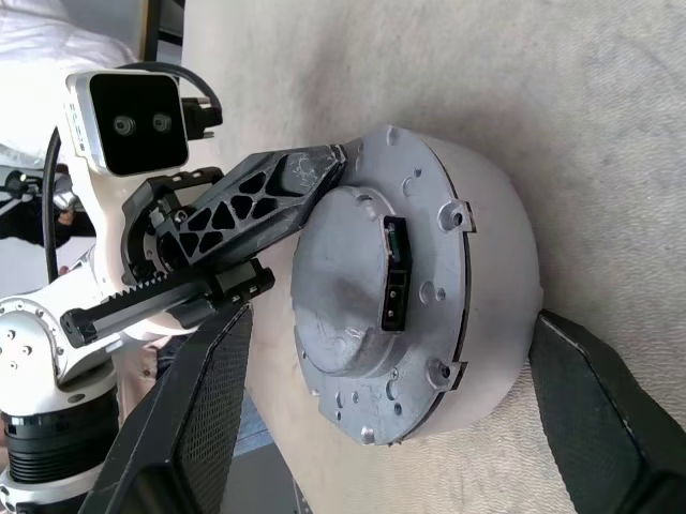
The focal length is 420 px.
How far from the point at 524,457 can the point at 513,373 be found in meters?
0.03

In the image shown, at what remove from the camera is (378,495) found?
0.17 metres

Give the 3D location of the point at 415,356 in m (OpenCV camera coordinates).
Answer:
(0.018, 0.023, 0.098)

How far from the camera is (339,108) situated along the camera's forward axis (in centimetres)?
20.2

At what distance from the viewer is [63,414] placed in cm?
23.2

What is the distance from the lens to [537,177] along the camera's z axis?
0.354ft

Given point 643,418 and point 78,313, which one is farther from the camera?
point 78,313

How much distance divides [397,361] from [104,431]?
0.22 m

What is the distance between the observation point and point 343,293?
0.11 meters

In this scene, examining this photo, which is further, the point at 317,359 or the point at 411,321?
the point at 317,359

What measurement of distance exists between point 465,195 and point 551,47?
1.89 inches

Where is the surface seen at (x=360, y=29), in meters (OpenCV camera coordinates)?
(0.010, -0.102, 0.188)

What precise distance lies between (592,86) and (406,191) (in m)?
0.05

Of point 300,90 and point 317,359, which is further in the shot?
point 300,90

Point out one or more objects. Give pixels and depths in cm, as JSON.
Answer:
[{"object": "round grey metal motor housing", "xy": [430, 312], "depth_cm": 9.5}, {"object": "ribbed grey lid", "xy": [364, 289], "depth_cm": 10.5}]

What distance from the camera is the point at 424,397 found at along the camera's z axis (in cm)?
9.5

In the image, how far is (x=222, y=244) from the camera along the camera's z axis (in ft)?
0.47

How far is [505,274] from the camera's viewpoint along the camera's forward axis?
0.305 feet
